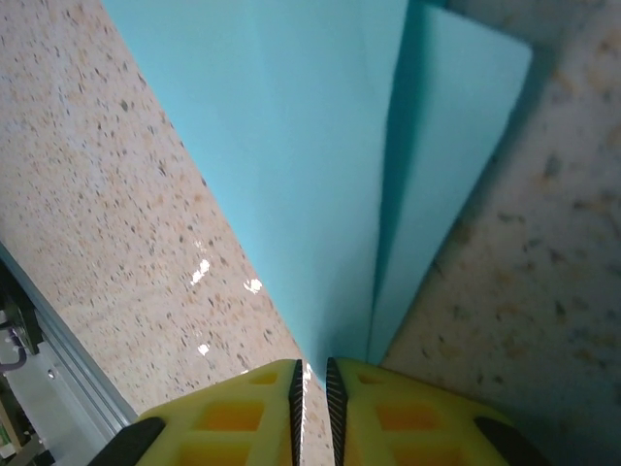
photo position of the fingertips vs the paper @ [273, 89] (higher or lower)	lower
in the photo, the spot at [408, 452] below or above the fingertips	below
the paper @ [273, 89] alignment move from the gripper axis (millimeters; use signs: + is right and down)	[-9, -65]
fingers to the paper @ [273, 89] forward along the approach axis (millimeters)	11
